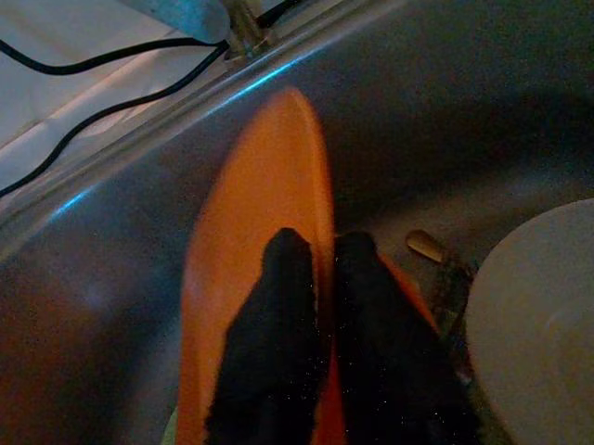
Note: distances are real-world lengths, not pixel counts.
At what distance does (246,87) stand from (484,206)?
203 mm

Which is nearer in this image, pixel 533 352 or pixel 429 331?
pixel 429 331

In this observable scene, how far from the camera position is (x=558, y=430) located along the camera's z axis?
175 mm

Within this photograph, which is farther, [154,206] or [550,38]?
[154,206]

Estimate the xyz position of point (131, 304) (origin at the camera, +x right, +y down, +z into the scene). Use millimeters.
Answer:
(-138, 71, 310)

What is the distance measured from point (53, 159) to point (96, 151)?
87mm

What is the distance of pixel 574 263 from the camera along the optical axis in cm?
20.8

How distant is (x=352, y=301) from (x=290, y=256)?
17 mm

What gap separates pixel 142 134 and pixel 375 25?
178 mm

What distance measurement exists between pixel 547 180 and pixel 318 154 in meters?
0.240

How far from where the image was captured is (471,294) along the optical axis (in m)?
0.215

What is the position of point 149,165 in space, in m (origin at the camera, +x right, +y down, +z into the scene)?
(-0.107, -0.040, 0.271)

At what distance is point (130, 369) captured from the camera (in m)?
0.306

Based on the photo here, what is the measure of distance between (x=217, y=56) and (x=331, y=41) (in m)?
0.109

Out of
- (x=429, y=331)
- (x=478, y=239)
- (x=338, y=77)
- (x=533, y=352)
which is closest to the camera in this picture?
(x=429, y=331)

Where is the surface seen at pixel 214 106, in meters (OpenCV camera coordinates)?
(-0.056, -0.079, 0.255)

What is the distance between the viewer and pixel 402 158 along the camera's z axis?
0.946 feet

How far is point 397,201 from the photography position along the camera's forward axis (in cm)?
31.4

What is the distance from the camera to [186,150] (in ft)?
0.877

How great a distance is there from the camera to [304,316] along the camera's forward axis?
0.064 metres

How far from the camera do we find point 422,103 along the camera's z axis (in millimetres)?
257

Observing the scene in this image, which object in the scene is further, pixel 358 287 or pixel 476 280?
pixel 476 280

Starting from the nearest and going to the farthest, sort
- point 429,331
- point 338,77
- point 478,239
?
point 429,331
point 338,77
point 478,239
